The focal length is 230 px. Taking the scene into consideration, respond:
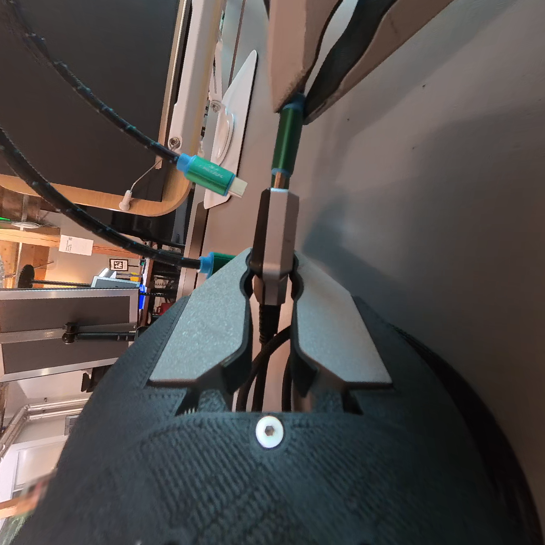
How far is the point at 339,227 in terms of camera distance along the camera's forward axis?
0.15 m

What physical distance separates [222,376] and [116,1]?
39.8 cm

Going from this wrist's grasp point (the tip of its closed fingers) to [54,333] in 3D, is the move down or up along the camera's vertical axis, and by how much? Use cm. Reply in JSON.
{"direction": "down", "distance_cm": 17.2}

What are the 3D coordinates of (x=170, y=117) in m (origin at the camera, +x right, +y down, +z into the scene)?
(-0.111, -0.169, 0.248)

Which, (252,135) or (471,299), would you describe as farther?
(252,135)

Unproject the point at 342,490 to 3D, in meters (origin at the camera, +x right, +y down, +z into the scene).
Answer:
(0.013, 0.040, 0.042)

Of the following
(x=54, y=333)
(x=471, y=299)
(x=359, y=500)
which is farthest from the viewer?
(x=54, y=333)

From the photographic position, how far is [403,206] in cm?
11.9

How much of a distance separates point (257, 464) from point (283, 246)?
70 millimetres

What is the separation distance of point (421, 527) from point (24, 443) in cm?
799.2

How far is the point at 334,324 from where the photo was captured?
0.267 ft

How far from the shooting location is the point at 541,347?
7.4cm

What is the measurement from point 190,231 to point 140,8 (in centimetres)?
37.0

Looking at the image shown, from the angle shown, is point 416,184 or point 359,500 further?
point 416,184

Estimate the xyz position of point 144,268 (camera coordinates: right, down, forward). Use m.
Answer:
(-1.335, -0.037, 2.376)

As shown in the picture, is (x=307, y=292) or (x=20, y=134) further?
(x=20, y=134)

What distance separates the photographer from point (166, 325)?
0.08 m

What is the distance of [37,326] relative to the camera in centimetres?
57.3

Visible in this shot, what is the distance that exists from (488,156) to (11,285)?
7373mm

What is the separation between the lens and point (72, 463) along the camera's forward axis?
0.05 m

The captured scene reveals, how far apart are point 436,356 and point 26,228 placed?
22.278ft

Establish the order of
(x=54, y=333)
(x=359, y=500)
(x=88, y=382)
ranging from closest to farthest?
(x=359, y=500) → (x=54, y=333) → (x=88, y=382)

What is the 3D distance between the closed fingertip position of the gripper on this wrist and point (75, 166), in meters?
0.26

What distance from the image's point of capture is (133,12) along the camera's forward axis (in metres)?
0.24

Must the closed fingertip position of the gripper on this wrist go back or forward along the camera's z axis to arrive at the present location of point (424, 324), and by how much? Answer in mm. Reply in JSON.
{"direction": "back", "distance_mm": 49}

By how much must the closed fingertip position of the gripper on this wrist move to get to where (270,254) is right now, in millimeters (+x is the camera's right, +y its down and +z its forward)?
(-1, 7, -58)

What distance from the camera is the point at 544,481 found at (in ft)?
0.23
